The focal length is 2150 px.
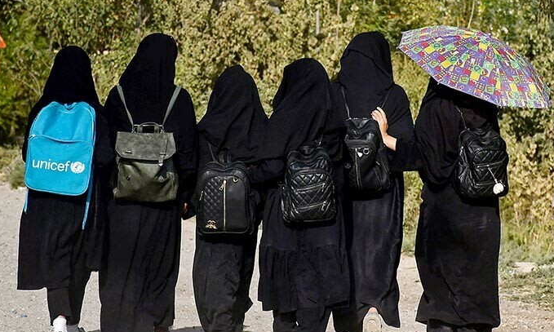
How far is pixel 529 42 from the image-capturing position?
24313 mm

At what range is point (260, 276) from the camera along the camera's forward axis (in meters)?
12.9

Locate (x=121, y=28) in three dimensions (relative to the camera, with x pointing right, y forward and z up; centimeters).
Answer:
(-239, 3308, 211)

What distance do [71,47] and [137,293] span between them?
5.07ft

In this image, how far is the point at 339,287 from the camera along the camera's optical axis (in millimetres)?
12431

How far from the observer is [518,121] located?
78.3 ft

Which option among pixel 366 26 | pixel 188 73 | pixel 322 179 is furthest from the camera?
pixel 366 26

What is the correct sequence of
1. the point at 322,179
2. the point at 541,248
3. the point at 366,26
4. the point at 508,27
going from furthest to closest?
the point at 366,26, the point at 508,27, the point at 541,248, the point at 322,179

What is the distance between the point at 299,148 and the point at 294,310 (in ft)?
3.10

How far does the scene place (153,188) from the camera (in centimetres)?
1277

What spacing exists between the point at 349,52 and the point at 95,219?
1.88 m

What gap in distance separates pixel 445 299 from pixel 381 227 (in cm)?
68

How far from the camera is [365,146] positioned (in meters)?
12.7

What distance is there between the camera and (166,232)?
1320 centimetres

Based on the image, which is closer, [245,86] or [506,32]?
[245,86]

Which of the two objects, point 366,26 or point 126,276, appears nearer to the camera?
point 126,276

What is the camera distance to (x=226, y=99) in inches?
514

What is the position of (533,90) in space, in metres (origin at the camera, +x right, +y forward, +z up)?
(1.46, 12.32, 0.43)

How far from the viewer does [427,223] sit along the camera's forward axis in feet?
41.7

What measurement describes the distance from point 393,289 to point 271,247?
0.86 meters

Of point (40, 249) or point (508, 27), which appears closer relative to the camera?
point (40, 249)

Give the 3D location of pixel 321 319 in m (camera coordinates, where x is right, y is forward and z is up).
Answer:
(0.26, 12.50, -0.89)

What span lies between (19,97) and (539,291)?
25.8 meters
